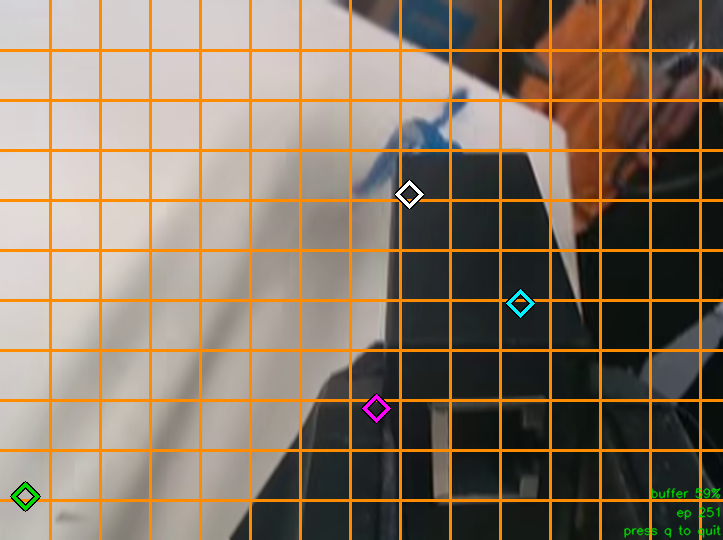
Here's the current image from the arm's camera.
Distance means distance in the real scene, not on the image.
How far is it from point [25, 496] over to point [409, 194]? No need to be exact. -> Looks like 16 centimeters.
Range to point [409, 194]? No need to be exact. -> Approximately 11 centimeters.
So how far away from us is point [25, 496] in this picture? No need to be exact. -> It's roughly 21 centimeters from the lens.
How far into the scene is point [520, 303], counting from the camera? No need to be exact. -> Somewhere near 8 centimeters.
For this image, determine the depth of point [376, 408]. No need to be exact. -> The depth is 8 centimeters.
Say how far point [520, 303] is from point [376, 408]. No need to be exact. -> 2 centimeters or so.
